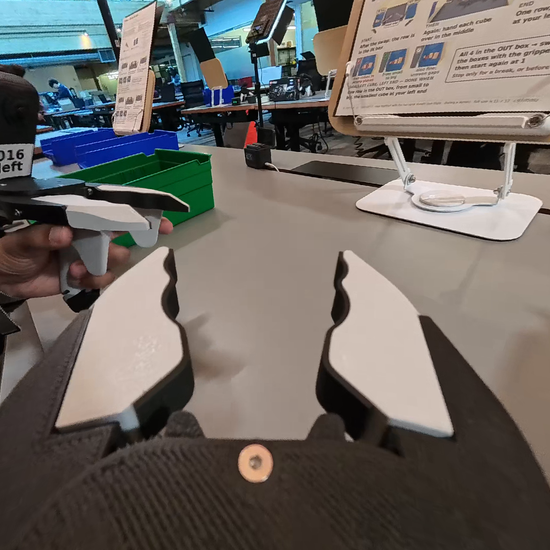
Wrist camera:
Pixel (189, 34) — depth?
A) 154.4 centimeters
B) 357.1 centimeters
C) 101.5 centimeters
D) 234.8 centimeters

D

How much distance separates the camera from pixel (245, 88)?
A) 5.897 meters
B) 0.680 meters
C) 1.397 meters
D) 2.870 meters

D

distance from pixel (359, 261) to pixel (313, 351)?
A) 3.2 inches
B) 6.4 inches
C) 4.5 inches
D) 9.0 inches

B

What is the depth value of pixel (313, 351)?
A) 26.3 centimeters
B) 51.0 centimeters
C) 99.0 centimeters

A

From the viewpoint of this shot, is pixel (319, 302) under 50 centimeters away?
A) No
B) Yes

B

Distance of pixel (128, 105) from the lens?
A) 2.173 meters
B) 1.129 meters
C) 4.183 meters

B

